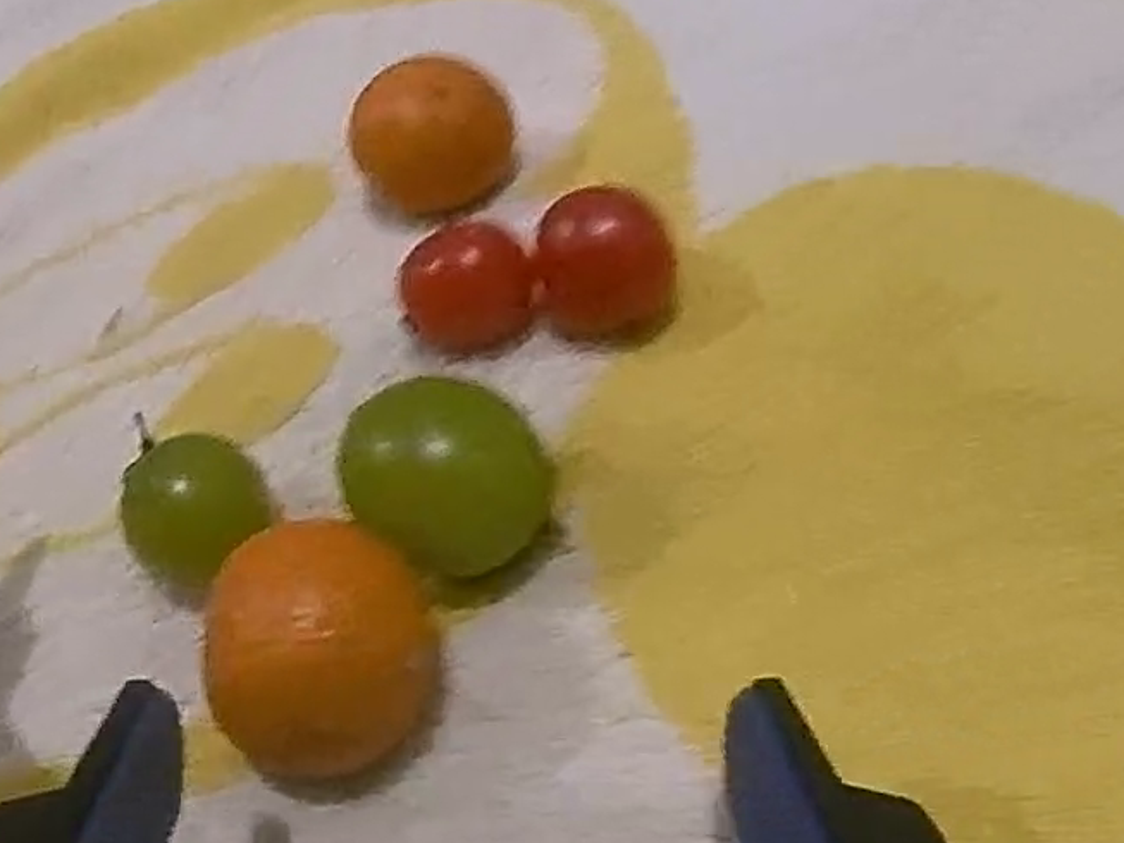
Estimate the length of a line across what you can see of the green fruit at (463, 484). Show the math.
Real span ≈ 3.5 cm
Edges: (360, 406), (534, 538)
Span in pixels = √((534 − 360)² + (538 − 406)²) = 218 px
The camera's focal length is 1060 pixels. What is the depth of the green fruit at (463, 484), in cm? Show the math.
Depth = focal length × real span ÷ span in pixels = 1060 × 3.5 ÷ 218 = 17.0 cm
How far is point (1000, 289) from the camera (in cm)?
18.5
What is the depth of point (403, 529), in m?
0.168
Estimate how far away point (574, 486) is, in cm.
18.8
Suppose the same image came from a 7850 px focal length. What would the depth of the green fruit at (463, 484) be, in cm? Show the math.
Depth = focal length × real span ÷ span in pixels = 7850 × 3.5 ÷ 218 = 126.0 cm
